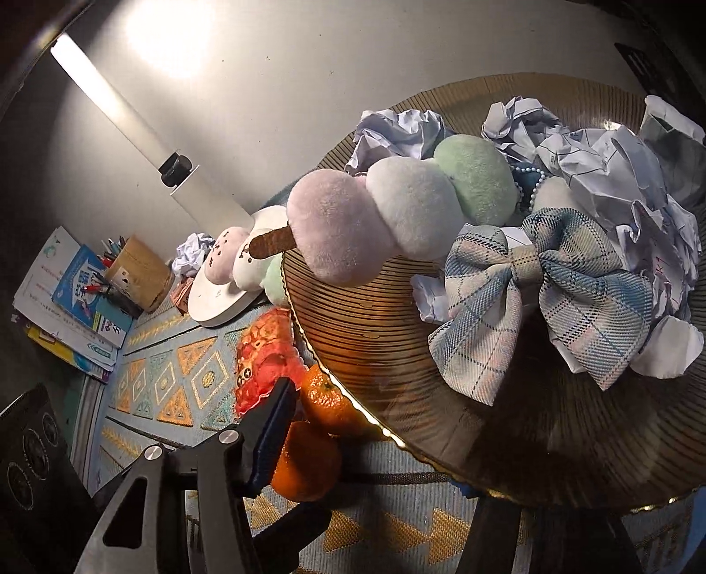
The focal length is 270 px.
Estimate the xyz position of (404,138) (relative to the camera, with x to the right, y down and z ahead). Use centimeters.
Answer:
(2.5, -9.1, 12.0)

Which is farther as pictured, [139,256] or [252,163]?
[139,256]

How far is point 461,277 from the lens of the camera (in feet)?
0.319

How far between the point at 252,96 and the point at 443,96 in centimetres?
19.3

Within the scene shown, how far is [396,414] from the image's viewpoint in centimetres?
6.2

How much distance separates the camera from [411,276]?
13.0cm

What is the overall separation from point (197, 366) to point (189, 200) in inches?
6.70

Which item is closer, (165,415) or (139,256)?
(165,415)

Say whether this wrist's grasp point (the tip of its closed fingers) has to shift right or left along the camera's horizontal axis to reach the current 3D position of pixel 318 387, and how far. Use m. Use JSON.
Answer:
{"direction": "left", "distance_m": 0.018}

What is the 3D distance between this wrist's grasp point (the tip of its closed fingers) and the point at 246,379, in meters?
0.064

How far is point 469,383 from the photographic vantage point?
3.20 inches

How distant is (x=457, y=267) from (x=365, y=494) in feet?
0.364

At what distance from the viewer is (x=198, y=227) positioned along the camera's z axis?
358mm

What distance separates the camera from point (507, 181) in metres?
0.103

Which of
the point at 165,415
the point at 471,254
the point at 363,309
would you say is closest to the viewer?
the point at 471,254

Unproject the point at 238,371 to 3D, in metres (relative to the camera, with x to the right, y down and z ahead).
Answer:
(-0.070, 0.034, 0.149)

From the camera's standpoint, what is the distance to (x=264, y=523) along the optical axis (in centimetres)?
12.0

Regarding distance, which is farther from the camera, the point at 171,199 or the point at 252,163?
the point at 171,199

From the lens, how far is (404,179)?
0.103 meters

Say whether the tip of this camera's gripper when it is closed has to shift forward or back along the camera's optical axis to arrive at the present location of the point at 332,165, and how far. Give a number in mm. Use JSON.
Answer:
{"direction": "forward", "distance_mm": 26}

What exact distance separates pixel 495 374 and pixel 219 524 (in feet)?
0.284

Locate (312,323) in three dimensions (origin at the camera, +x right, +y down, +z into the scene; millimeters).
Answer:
(-14, 3, 87)

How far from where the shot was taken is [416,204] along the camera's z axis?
4.06 inches

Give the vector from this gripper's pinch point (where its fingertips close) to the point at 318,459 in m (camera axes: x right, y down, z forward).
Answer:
(-0.017, 0.027, -0.024)

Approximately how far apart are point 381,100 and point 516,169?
0.181m

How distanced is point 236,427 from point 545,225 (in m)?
0.124

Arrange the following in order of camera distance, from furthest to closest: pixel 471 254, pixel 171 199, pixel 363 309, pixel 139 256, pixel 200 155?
pixel 139 256 → pixel 171 199 → pixel 200 155 → pixel 363 309 → pixel 471 254
